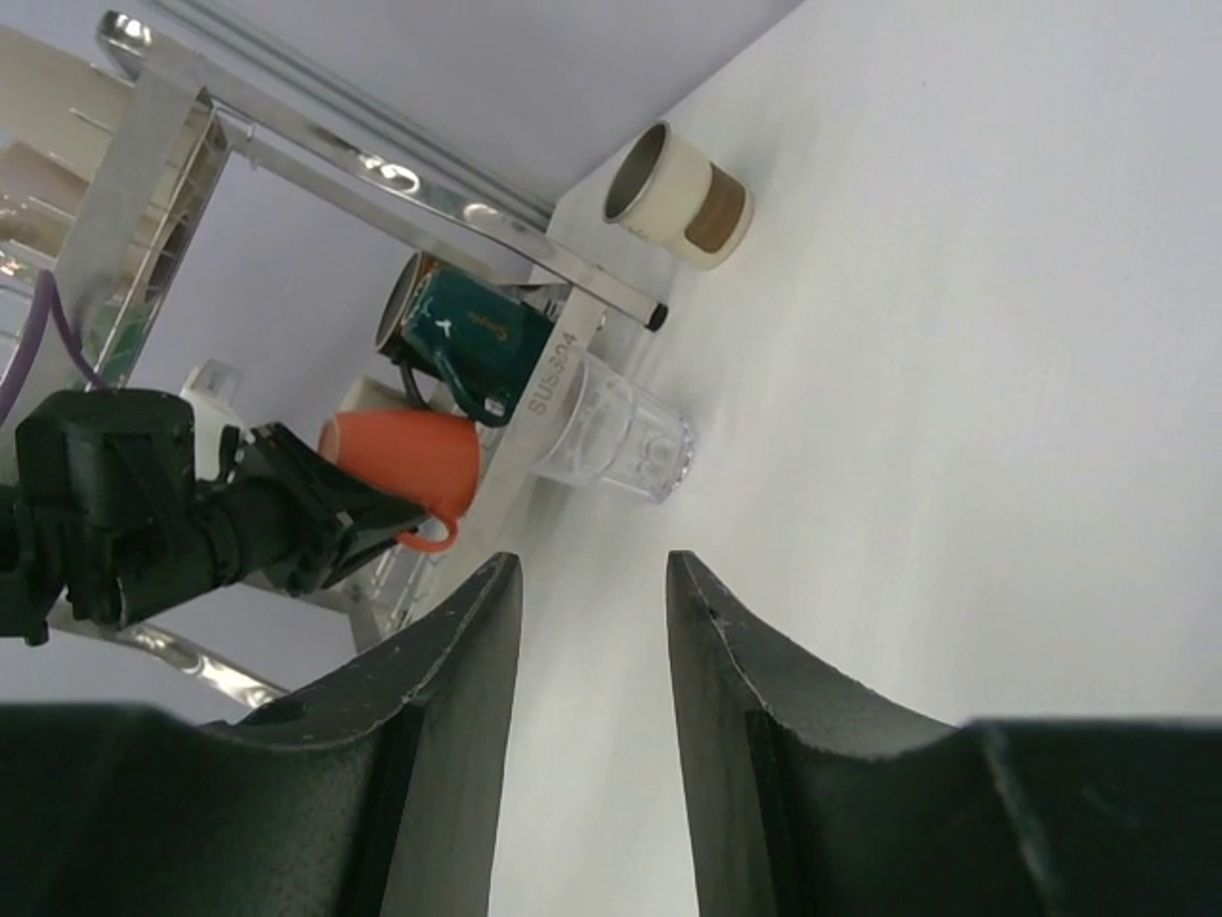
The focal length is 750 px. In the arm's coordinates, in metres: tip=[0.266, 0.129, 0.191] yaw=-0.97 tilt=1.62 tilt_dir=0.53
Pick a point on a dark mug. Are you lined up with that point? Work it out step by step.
Dark mug: at (455, 329)
Spot straight below the gripper: (1073, 774)
Gap right in the image ≈ -0.235 m
Gap up in the image ≈ 0.378 m
Image right, in the arm's axes = (cos(yaw), sin(yaw)) = (cos(-0.97), sin(-0.97)) = (0.565, -0.825)
Image up, in the arm's axes = (-sin(yaw), cos(yaw)) = (0.825, 0.565)
Move = gap right × image right + gap up × image up = -0.235 × (0.565, -0.825) + 0.378 × (0.825, 0.565) = (0.179, 0.407) m
Goal = tip + move = (0.266, 0.129) + (0.179, 0.407) = (0.445, 0.536) m
Length of the move = √(0.179² + 0.407²) = 0.445 m
Lined up (within 0.02 m)? 0.445 ≥ 0.02, so no
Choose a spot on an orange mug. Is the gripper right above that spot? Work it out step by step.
Orange mug: at (417, 457)
Spot straight below the gripper: (1073, 774)
Gap right in the image ≈ -0.301 m
Gap up in the image ≈ 0.304 m
Image right, in the arm's axes = (cos(yaw), sin(yaw)) = (cos(-0.97), sin(-0.97)) = (0.565, -0.825)
Image up, in the arm's axes = (-sin(yaw), cos(yaw)) = (0.825, 0.565)
Move = gap right × image right + gap up × image up = -0.301 × (0.565, -0.825) + 0.304 × (0.825, 0.565) = (0.081, 0.420) m
Goal = tip + move = (0.266, 0.129) + (0.081, 0.420) = (0.347, 0.549) m
Length of the move = √(0.081² + 0.420²) = 0.428 m
Lined up (within 0.02 m)? 0.428 ≥ 0.02, so no
